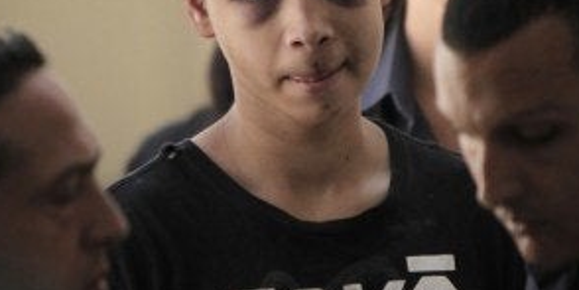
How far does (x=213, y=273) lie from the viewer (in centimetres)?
456

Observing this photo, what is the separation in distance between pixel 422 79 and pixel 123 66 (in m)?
3.45

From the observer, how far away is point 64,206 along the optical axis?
3.00 meters

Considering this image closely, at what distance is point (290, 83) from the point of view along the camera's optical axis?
4.68 m

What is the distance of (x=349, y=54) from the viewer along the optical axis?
469 cm

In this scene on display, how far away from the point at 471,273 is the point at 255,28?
455 millimetres

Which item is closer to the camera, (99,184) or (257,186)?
(99,184)

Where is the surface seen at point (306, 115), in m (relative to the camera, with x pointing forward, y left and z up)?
(4.69, -0.02, 0.04)

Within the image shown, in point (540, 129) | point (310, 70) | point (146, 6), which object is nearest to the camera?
point (540, 129)

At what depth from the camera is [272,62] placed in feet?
15.4

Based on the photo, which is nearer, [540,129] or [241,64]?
[540,129]

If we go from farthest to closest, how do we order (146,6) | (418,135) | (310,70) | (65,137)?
1. (146,6)
2. (418,135)
3. (310,70)
4. (65,137)

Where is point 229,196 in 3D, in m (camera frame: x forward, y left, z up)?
(4.68, 0.08, -0.07)

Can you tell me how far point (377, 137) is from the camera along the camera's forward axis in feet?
16.1

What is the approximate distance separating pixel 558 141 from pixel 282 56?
1.03 m

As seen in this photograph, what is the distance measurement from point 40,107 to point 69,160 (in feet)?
0.25

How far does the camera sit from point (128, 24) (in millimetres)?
10038

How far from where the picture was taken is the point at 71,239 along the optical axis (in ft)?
9.84

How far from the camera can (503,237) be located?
476 centimetres

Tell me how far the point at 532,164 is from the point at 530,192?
0.03 meters

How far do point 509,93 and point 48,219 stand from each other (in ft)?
2.86

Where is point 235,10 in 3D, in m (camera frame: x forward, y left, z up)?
(4.74, 0.08, 0.19)

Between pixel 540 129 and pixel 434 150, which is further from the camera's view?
pixel 434 150
